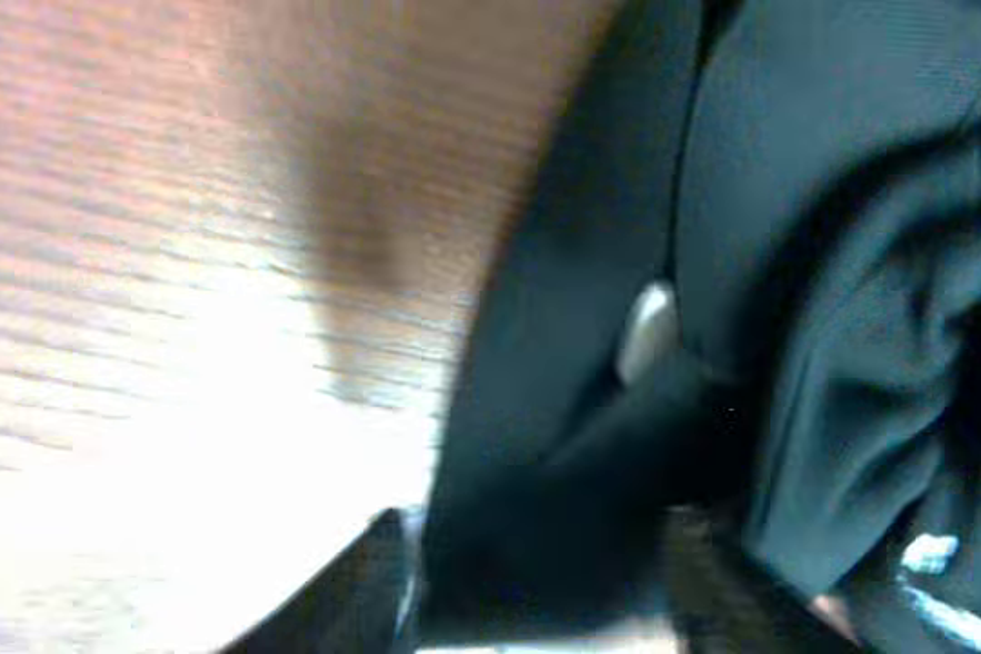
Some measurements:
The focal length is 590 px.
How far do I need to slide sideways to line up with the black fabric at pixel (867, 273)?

About 0.087 m to the right, I think.

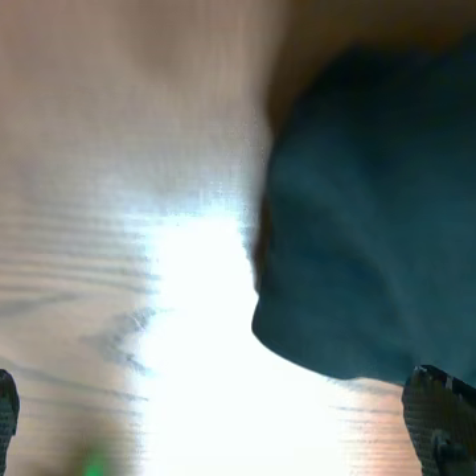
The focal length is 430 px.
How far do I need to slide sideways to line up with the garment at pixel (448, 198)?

About 0.099 m to the right, I think.

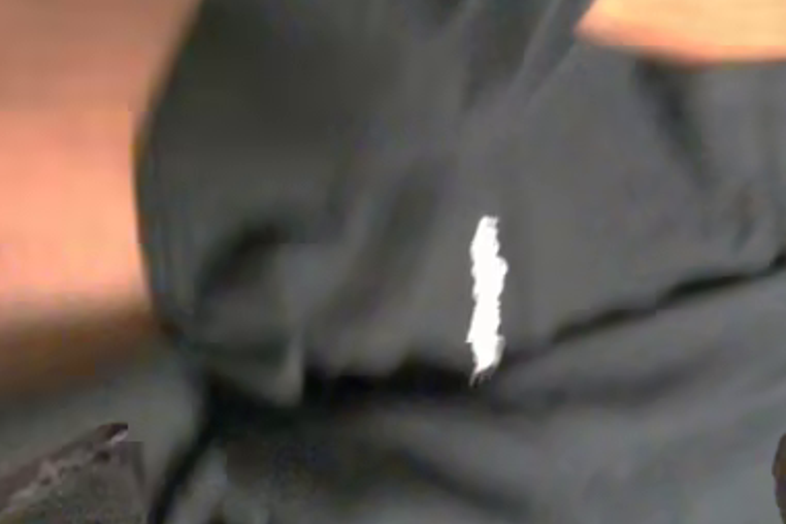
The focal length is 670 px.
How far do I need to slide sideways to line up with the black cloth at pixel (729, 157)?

About 0.145 m to the right, I think.

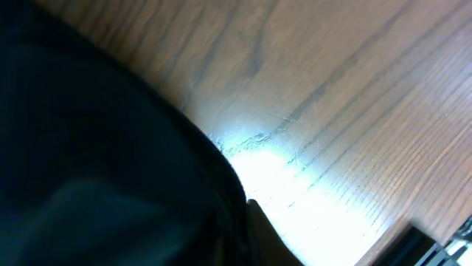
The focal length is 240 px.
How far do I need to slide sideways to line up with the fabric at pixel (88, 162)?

About 0.074 m to the left, I think.

